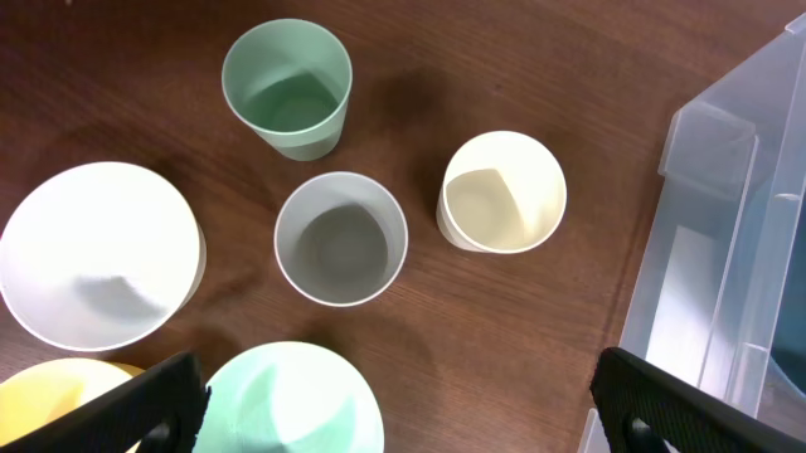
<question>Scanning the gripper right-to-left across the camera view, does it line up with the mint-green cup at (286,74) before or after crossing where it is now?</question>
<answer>after</answer>
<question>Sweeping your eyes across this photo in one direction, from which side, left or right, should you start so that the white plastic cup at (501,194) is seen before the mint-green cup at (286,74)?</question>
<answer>right</answer>
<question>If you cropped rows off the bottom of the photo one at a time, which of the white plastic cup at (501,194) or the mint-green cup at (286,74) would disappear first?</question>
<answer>the white plastic cup</answer>
